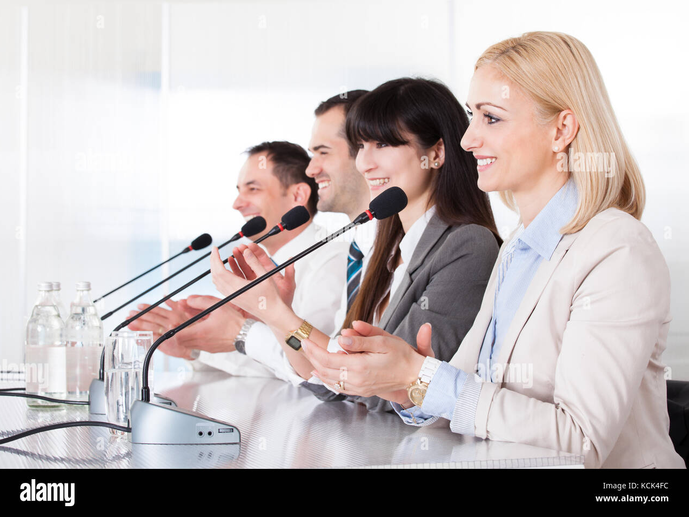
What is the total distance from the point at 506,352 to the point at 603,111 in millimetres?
446

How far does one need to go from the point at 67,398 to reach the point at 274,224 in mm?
1387

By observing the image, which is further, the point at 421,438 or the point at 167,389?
the point at 167,389

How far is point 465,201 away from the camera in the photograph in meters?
1.66

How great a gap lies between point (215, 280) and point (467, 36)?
2660 mm

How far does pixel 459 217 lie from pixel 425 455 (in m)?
0.78

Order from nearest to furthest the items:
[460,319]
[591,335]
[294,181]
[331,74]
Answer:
[591,335], [460,319], [294,181], [331,74]

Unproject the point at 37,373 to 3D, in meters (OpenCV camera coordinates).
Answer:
(-0.66, 0.25, 1.44)

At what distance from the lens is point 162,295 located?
4156 mm

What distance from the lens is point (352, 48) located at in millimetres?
3824

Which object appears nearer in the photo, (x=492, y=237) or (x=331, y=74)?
(x=492, y=237)

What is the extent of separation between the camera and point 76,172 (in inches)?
157

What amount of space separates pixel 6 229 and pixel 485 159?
3.48 metres

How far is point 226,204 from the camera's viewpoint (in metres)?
4.14

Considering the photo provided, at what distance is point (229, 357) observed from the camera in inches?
86.7

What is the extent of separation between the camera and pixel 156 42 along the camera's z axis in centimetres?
414

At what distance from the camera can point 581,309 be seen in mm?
1005

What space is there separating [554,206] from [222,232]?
3174mm

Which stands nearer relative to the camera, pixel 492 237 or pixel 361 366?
pixel 361 366

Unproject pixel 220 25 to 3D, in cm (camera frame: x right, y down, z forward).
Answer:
(-77, -144, 414)

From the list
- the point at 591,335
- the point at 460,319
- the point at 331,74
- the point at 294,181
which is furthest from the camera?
the point at 331,74

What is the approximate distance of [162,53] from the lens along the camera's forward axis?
4.15 m

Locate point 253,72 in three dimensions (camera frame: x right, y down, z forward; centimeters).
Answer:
(-56, -113, 407)
